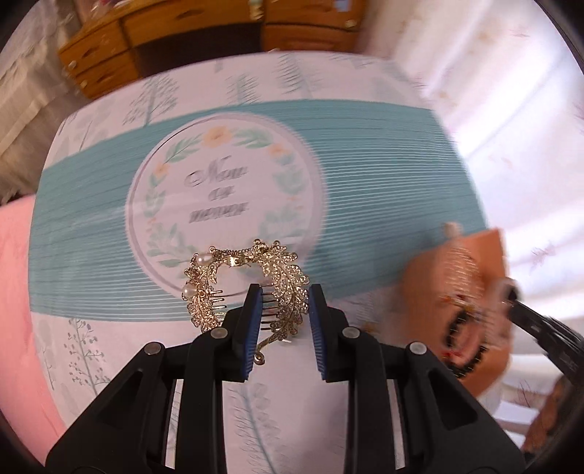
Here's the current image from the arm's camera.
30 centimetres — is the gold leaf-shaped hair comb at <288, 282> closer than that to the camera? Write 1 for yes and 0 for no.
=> 1
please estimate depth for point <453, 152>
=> 24.5 centimetres
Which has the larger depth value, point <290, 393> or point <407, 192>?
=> point <407, 192>
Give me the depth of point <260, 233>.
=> 18.9 centimetres
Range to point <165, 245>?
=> 18.0 centimetres
